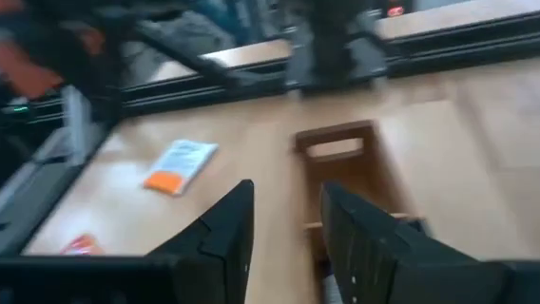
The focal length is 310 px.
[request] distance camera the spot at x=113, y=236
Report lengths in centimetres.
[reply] 31.7 cm
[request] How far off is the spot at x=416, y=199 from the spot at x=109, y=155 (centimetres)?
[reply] 40.1 cm
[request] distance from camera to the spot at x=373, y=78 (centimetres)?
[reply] 38.0 cm
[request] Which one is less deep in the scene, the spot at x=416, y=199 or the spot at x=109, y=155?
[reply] the spot at x=416, y=199
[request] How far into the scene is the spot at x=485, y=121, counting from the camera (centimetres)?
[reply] 31.2 cm
